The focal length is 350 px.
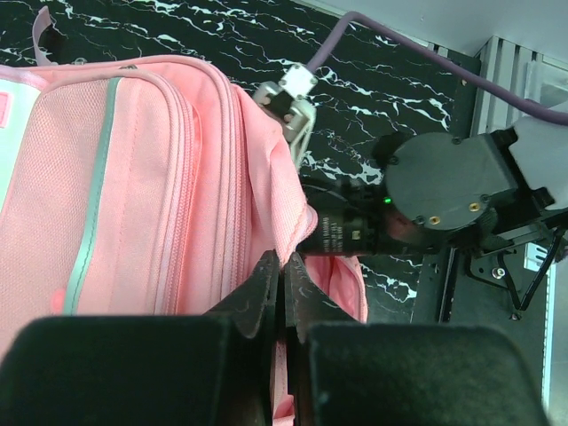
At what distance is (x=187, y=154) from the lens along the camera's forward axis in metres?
0.16

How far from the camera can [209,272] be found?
0.491ft

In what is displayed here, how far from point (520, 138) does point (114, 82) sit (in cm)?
22.1

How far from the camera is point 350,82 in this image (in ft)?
1.63

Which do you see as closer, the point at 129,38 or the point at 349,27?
the point at 129,38

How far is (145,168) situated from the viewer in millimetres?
162

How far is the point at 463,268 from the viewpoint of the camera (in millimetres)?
423

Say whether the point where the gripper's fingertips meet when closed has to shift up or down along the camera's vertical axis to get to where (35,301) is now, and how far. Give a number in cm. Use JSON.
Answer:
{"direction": "down", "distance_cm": 2.1}

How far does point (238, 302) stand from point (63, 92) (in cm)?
16.5

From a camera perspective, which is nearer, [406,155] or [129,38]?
[406,155]

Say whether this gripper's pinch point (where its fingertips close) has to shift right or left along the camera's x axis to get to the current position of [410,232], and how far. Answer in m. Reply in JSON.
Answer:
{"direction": "right", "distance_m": 0.076}

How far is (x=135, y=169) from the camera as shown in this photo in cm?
16.3

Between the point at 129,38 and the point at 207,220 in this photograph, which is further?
the point at 129,38

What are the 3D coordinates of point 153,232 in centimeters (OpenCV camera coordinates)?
(-5.8, 0.7, 15.4)

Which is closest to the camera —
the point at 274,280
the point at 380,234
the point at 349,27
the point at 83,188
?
the point at 274,280

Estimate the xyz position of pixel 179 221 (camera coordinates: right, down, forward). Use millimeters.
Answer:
(-47, 2, 154)

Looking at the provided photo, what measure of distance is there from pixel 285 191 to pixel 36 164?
133 millimetres

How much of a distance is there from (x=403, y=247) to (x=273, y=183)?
145 mm

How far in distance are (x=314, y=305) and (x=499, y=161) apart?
0.517 ft

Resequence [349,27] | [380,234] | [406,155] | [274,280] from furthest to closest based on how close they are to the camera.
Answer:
[349,27] → [380,234] → [406,155] → [274,280]

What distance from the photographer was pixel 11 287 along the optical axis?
0.16 m

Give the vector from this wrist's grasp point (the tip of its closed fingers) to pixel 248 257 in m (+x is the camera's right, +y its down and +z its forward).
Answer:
(-0.015, -0.001, 0.005)

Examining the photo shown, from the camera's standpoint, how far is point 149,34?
1.572 ft

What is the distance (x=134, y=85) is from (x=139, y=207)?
0.199 ft

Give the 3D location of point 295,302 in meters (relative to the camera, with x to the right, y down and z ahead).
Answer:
(0.003, 0.022, 0.090)

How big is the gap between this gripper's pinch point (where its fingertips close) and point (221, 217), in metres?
0.03

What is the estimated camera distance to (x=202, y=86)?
176mm
